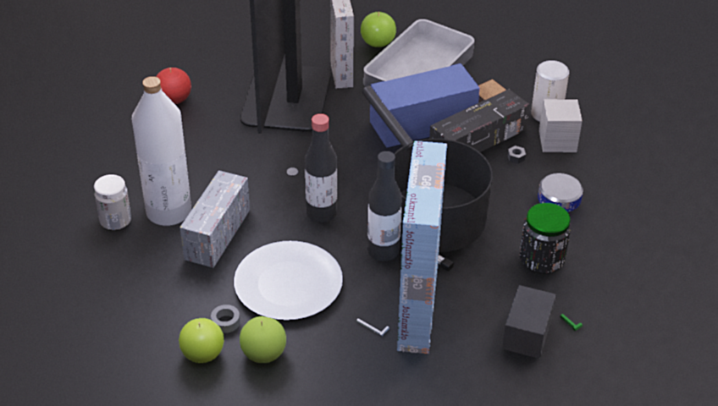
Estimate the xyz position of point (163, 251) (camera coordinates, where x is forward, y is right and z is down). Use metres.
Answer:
(2.244, -0.367, 0.092)

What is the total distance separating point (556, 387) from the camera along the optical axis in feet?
6.610

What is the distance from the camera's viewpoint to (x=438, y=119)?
2.477 metres

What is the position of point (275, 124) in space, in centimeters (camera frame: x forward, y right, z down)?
(251.0, -17.5, -16.5)

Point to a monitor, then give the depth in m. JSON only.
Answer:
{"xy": [291, 87], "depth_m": 2.538}

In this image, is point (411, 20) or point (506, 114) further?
point (411, 20)

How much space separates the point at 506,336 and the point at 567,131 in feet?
1.840

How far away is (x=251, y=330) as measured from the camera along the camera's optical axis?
2011mm

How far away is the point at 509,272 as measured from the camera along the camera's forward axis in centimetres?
221.2

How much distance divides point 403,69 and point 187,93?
48.5 centimetres

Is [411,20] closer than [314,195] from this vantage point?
No

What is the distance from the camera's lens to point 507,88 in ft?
8.620

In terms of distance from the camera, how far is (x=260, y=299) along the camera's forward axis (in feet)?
7.036

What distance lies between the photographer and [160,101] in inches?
83.88

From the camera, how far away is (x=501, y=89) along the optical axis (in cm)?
255.4

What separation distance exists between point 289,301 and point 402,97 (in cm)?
53.1

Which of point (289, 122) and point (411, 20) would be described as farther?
point (411, 20)

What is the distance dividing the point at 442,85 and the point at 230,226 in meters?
0.549
